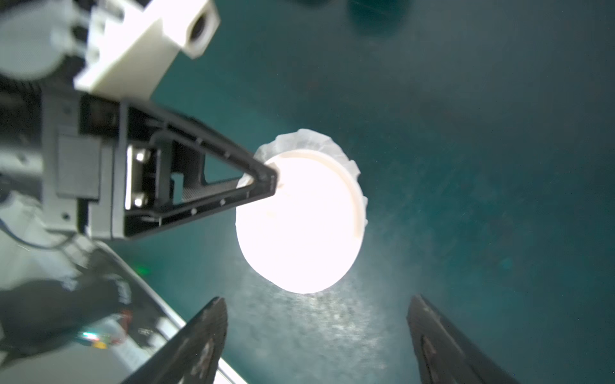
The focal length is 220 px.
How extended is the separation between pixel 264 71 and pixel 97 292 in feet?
1.462

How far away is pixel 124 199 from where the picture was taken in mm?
102

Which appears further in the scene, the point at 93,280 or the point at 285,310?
the point at 93,280

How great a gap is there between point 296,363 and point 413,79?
1.369 ft

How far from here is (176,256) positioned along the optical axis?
37.9 centimetres

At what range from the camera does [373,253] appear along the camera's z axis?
11.87 inches

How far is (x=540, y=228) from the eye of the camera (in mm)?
258

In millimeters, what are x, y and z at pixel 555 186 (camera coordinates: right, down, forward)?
(295, -4, 258)

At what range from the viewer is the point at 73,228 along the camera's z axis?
0.101 metres

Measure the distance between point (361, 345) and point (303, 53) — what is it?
417mm

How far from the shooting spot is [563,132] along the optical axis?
26.0 cm

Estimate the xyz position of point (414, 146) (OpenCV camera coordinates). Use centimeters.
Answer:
(14.5, -5.7, 30.0)

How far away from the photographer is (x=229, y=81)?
0.382 m

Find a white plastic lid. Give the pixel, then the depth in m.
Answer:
(299, 232), 0.137 m

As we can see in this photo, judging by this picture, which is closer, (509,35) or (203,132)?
(203,132)

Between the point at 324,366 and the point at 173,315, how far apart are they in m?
0.264

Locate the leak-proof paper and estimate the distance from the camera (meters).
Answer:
[299, 140], 0.156 meters

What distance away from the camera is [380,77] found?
0.318 meters

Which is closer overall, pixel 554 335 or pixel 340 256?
pixel 340 256
